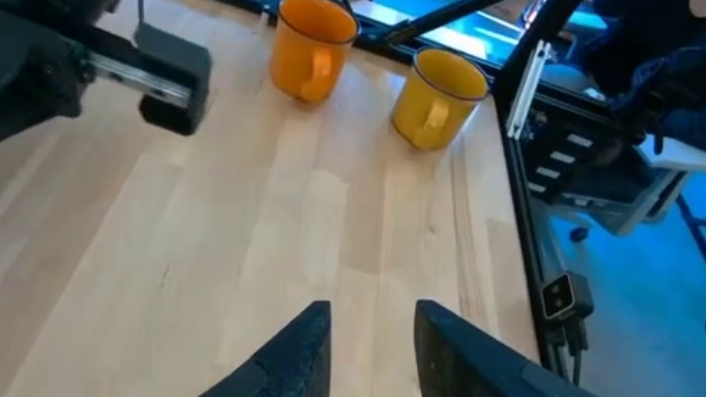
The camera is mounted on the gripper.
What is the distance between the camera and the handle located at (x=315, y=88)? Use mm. about 616 millimetres
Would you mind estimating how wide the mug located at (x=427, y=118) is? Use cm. about 9.6 centimetres
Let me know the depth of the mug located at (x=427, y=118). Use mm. about 604 millimetres
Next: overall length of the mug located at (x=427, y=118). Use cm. about 13.8 centimetres
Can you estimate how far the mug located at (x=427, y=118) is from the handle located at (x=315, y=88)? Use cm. about 15.3 centimetres
